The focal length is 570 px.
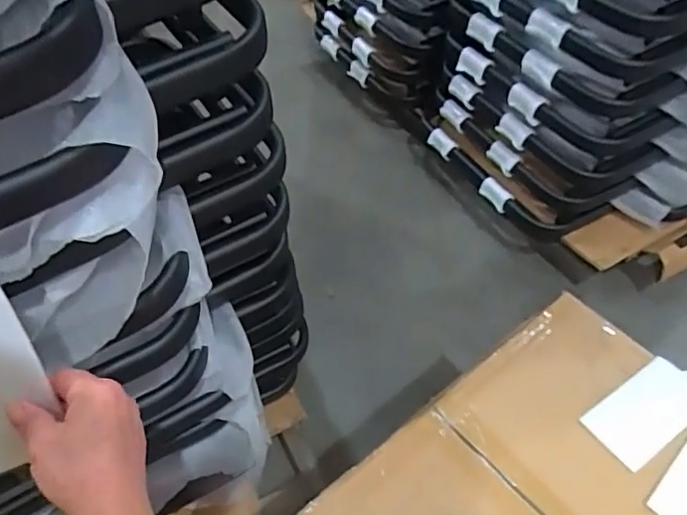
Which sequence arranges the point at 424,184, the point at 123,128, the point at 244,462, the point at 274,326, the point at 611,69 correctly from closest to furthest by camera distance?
the point at 123,128 → the point at 244,462 → the point at 274,326 → the point at 611,69 → the point at 424,184

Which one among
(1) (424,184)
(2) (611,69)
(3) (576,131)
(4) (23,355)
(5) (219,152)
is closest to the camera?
(4) (23,355)

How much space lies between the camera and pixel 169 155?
23.62 inches

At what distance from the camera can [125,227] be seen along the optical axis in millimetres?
460

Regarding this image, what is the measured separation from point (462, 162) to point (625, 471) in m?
1.131

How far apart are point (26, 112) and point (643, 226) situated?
57.81 inches

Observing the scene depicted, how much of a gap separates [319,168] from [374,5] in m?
0.510

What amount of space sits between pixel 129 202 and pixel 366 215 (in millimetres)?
1383

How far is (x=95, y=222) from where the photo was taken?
1.527ft

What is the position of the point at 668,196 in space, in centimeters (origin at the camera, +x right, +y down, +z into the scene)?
(76.7, -14.2, 143.5)

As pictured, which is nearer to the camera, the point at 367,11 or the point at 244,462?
the point at 244,462

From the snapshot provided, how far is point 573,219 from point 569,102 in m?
0.289

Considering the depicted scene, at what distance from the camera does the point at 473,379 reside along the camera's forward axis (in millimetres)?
747

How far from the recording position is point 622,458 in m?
0.680

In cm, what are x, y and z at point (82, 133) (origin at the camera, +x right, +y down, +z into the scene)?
(-19.3, -9.1, 41.5)

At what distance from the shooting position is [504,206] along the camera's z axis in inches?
61.89

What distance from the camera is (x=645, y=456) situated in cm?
67.7

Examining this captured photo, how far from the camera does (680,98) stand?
1302 mm

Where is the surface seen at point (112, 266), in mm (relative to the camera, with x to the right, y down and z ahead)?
(-222, 9, 536)

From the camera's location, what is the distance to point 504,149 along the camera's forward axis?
149.3 cm

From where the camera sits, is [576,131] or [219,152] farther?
[576,131]

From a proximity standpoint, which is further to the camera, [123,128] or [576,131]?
[576,131]

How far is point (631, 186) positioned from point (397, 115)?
2.626 feet
